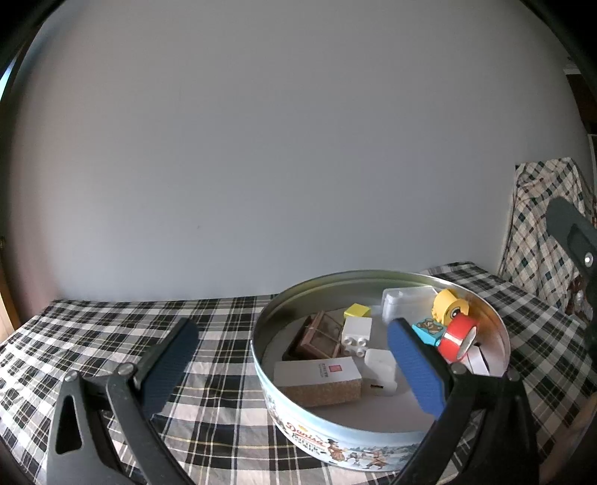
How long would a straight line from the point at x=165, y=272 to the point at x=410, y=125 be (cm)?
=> 57.0 centimetres
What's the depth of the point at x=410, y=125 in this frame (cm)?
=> 36.4 centimetres
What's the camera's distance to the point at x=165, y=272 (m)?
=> 0.402 metres
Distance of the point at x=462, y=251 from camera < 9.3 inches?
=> no
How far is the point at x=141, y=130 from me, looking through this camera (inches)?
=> 12.6 inches
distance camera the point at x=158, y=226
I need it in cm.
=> 37.8 centimetres
